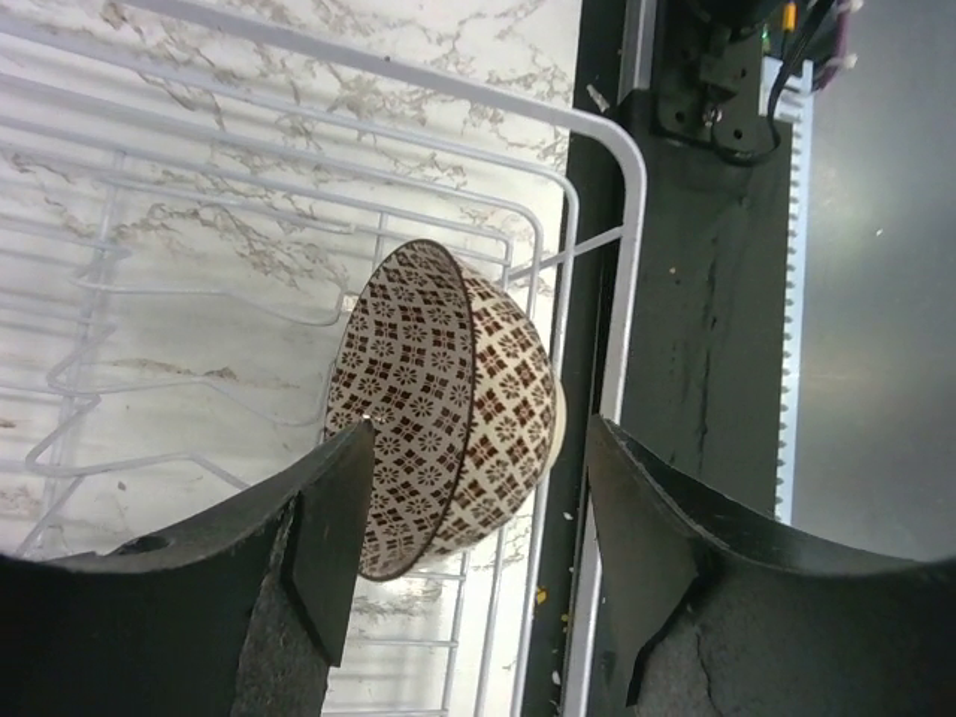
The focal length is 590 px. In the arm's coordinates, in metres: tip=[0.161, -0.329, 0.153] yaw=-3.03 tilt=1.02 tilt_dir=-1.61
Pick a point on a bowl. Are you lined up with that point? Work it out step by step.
Bowl: at (442, 359)
Spot straight below the gripper: (473, 433)
Gap right in the image ≈ 0.008 m, ignoring height (the point only appears left of the landing spot because of the viewpoint)
Gap up in the image ≈ 0.031 m
Image right, in the arm's axes = (cos(yaw), sin(yaw)) = (cos(-3.03), sin(-3.03)) = (-0.994, -0.111)
Image up, in the arm's axes = (-sin(yaw), cos(yaw)) = (0.111, -0.994)
Move = gap right × image right + gap up × image up = 0.008 × (-0.994, -0.111) + 0.031 × (0.111, -0.994) = (-0.005, -0.032) m
New position = tip + move = (0.161, -0.329) + (-0.005, -0.032) = (0.156, -0.361) m
Length of the move = √((-0.005)² + (-0.032)²) = 0.032 m
Lined up (within 0.02 m)? 0.032 ≥ 0.02, so no
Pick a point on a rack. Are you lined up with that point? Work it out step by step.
Rack: at (200, 215)
Spot straight below the gripper: (473, 433)
Gap right in the image ≈ -0.100 m
Gap up in the image ≈ 0.099 m
Image right, in the arm's axes = (cos(yaw), sin(yaw)) = (cos(-3.03), sin(-3.03)) = (-0.994, -0.111)
Image up, in the arm's axes = (-sin(yaw), cos(yaw)) = (0.111, -0.994)
Move = gap right × image right + gap up × image up = -0.100 × (-0.994, -0.111) + 0.099 × (0.111, -0.994) = (0.110, -0.087) m
New position = tip + move = (0.161, -0.329) + (0.110, -0.087) = (0.271, -0.416) m
Length of the move = √(0.110² + (-0.087)²) = 0.140 m
Lined up (within 0.02 m)? 0.140 ≥ 0.02, so no
